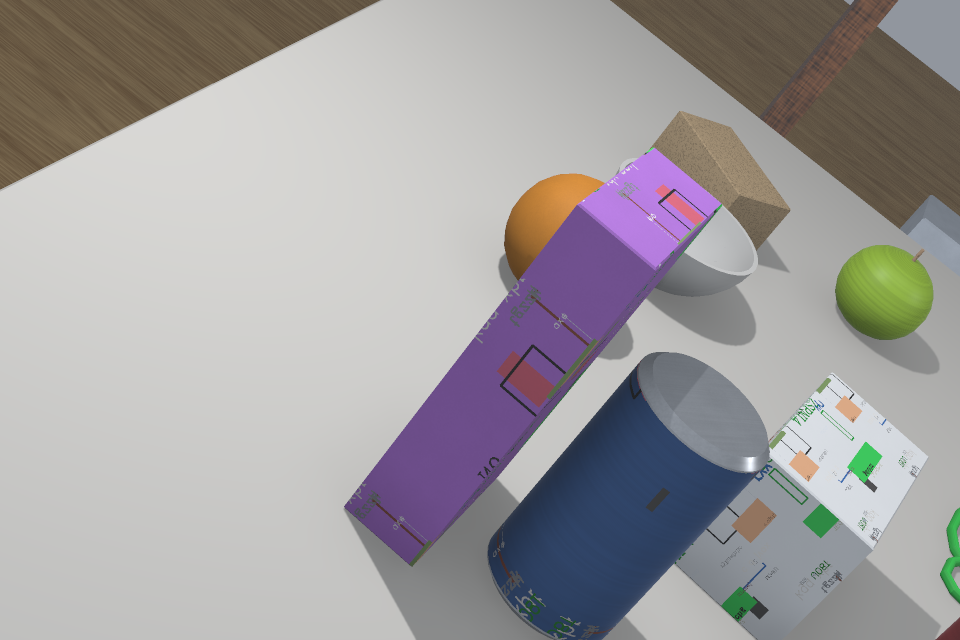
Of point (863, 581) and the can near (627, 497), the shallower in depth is the can near (627, 497).
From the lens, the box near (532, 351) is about 665 mm away.
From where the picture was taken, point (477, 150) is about 1052 mm away.
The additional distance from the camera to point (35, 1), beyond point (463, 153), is 1483 mm.
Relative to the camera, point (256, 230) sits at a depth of 843 mm.
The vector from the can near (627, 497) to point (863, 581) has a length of 287 mm.
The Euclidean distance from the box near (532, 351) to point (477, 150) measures 405 mm.
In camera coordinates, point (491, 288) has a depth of 934 mm.
